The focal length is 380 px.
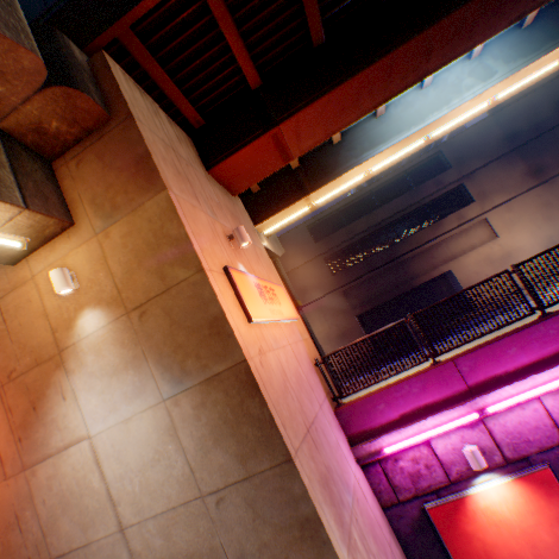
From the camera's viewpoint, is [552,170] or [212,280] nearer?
[212,280]

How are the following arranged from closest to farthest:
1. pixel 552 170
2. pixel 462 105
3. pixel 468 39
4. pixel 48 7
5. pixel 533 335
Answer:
pixel 48 7, pixel 533 335, pixel 468 39, pixel 462 105, pixel 552 170

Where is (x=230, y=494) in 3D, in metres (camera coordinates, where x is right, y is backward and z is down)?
(-0.74, -5.37, 3.09)

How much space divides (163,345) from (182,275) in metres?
1.14

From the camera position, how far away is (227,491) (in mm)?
5379

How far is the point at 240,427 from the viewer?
5.43 m

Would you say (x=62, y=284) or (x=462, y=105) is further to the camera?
(x=462, y=105)

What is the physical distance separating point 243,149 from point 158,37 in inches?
119

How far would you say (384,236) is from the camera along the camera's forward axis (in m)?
30.8

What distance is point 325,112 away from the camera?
9.96 meters

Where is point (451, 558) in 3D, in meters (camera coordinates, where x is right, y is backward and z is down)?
(3.60, -8.37, 5.94)

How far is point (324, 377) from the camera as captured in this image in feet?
32.2

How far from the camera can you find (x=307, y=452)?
5939mm

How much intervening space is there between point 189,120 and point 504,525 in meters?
11.5

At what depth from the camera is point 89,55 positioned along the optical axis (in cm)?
692

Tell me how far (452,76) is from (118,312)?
1408cm

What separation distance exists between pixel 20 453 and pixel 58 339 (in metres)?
2.11

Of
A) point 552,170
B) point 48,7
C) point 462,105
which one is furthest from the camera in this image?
point 552,170

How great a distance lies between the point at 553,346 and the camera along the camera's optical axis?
851 cm

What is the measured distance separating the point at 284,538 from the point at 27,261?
6205 millimetres

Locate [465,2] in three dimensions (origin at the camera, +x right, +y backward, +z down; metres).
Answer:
(4.01, -8.84, -6.05)

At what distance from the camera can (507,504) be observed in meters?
8.26

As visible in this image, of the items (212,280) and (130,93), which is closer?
(212,280)
